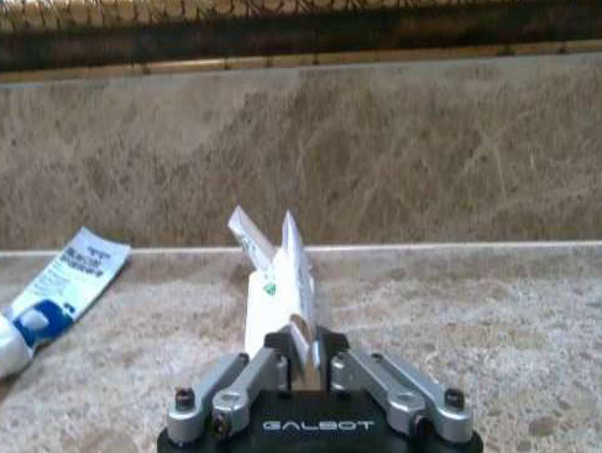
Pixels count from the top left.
Work out how far point [453, 38] is from the camera's viewpoint. [mm] Roughly is fine.
Answer:
324
In this image, is point [559, 430] over 400 millimetres away from the camera? (yes/no)
Answer:
no
Assess if point [36, 399] is at a larger distance from the camera than point [519, 142]. (yes/no)
Answer:
no
